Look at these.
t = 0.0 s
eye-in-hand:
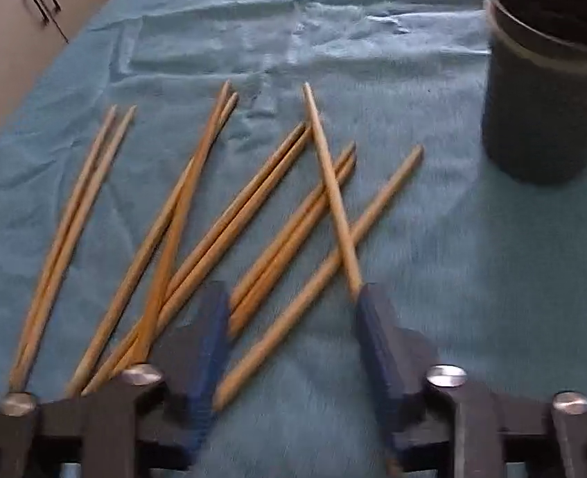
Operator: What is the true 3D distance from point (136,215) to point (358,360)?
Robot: Around 167 millimetres
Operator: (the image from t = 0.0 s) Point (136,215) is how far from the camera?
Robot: Around 266 millimetres
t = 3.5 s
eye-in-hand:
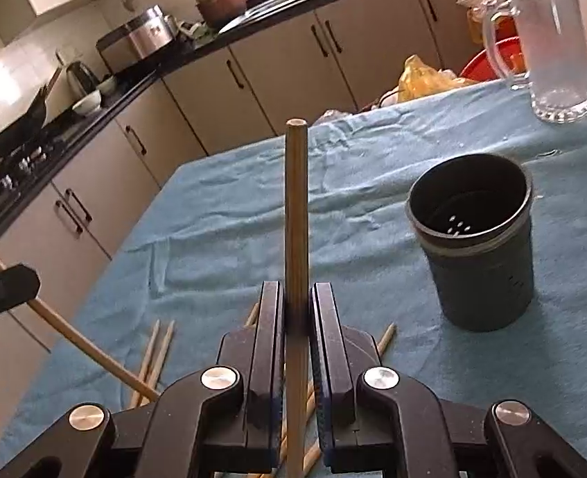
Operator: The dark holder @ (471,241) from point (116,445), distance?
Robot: Around 203 millimetres
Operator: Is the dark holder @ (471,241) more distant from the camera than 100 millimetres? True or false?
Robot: True
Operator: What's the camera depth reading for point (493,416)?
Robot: Around 70 millimetres
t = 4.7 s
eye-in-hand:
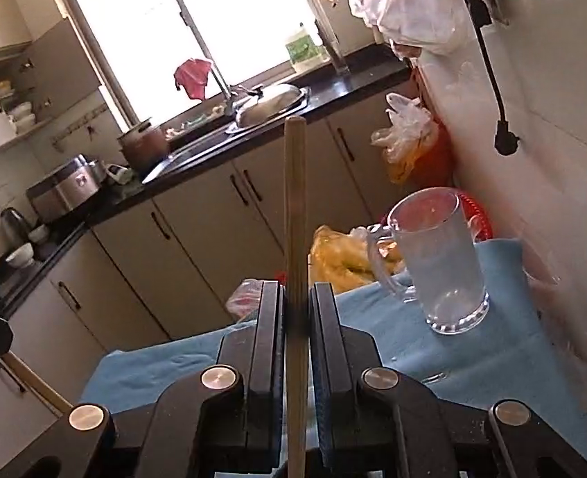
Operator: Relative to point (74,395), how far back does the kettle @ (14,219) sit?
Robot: Around 391 millimetres
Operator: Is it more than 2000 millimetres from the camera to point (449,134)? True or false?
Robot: False
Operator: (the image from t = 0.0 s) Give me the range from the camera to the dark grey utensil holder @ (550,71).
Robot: Around 143 millimetres
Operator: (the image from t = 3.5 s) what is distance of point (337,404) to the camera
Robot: Around 81 millimetres
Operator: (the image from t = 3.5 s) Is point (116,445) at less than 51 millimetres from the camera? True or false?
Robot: False
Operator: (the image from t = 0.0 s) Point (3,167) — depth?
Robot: Around 331 millimetres
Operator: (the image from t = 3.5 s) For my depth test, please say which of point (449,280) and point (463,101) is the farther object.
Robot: Point (463,101)
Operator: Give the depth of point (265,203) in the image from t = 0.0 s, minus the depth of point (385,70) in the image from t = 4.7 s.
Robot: -1108 millimetres
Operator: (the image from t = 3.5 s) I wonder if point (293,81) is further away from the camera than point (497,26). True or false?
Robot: True
